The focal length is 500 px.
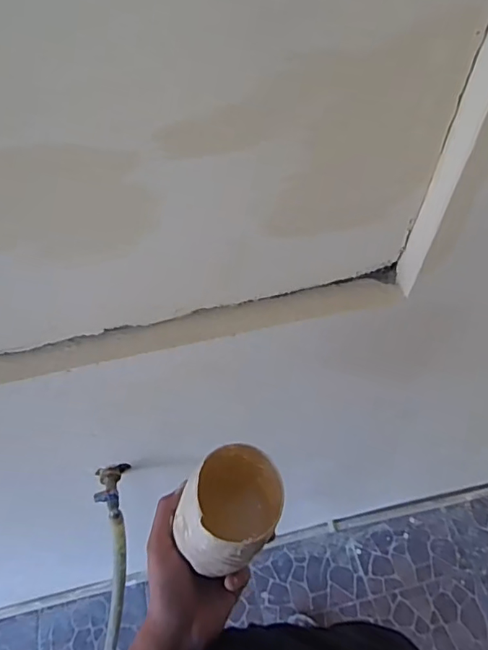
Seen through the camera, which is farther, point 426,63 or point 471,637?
point 471,637

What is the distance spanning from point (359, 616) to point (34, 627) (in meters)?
0.880

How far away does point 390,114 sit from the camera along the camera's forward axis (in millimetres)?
428

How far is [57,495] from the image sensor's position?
1622mm

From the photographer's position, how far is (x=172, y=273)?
539mm

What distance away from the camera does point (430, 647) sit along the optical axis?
141.3 centimetres

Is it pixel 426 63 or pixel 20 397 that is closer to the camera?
pixel 426 63

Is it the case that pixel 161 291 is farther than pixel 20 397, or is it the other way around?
pixel 20 397

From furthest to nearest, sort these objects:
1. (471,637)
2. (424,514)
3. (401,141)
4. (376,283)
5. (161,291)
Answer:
(424,514) > (471,637) > (376,283) > (161,291) > (401,141)

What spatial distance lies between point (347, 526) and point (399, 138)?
133.3 cm

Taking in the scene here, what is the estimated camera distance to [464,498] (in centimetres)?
153.9

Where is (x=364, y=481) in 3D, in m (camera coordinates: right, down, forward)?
(0.349, 0.452, 1.570)

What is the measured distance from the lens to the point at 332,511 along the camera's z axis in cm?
155.1

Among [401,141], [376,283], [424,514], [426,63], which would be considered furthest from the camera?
[424,514]

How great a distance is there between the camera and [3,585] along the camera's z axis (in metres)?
1.554

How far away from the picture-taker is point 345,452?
1.584 meters

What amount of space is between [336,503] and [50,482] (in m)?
0.887

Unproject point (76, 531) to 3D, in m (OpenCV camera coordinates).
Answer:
(-0.529, 0.636, 1.614)

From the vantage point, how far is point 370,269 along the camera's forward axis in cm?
61.2

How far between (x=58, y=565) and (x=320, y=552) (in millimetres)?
793

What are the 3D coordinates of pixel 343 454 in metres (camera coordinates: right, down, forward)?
(0.292, 0.378, 1.582)

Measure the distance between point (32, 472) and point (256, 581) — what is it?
0.765 metres

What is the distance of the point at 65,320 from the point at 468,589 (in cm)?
139.6
